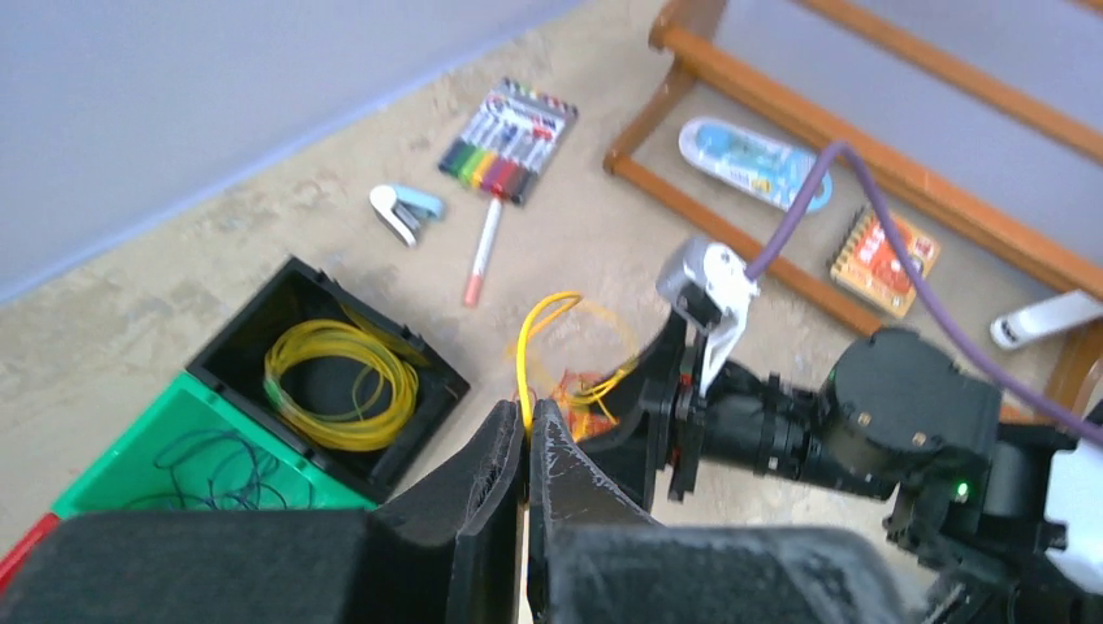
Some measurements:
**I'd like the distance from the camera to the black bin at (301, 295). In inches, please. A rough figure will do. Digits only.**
19

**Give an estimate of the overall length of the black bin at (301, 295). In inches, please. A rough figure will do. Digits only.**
7

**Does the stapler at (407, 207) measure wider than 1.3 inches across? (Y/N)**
Y

